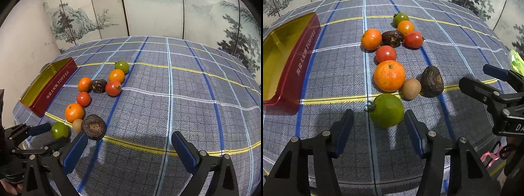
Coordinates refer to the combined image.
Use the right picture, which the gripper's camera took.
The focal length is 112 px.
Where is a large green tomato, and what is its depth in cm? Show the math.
Location: (386, 110)
Opposite edges: (371, 120), (400, 101)
Apparent size = sqrt((400 - 371)**2 + (120 - 101)**2) = 35 px
Real size ~ 3.5 cm
Distance from the camera = focal length * real size / apparent size = 112 * 3.5 / 35 = 11.2 cm
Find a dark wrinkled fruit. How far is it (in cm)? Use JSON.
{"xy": [432, 79], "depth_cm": 12.8}
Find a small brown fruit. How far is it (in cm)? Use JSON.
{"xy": [411, 89], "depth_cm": 12.9}
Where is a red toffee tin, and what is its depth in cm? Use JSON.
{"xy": [292, 68], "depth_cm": 12.6}
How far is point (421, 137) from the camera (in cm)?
6.9
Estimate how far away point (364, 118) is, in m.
0.130
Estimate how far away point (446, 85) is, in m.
0.153
